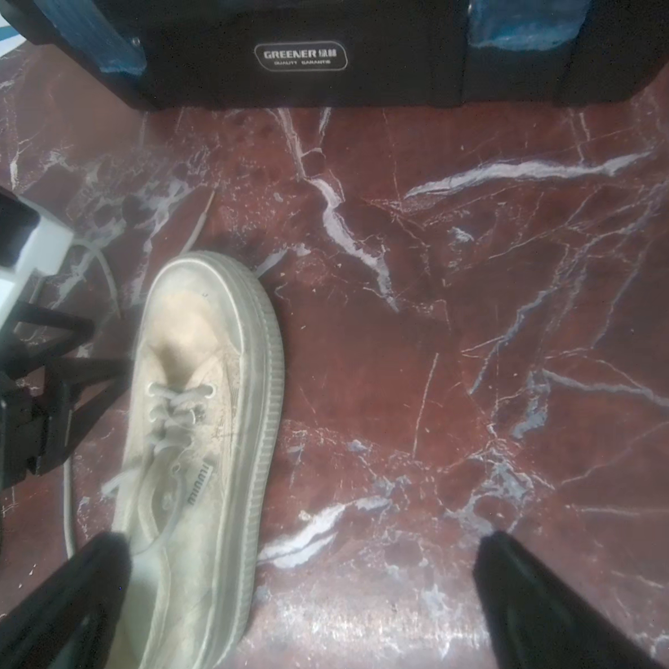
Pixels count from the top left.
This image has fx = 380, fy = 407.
Operator: Could you estimate how far the shoe at pixel (x=205, y=407) is from the camera (inches)? Just the number.
Robot: 9.2
Operator: Relative to where the hand is now, is the shoe at pixel (x=205, y=407) left or right?
Robot: left
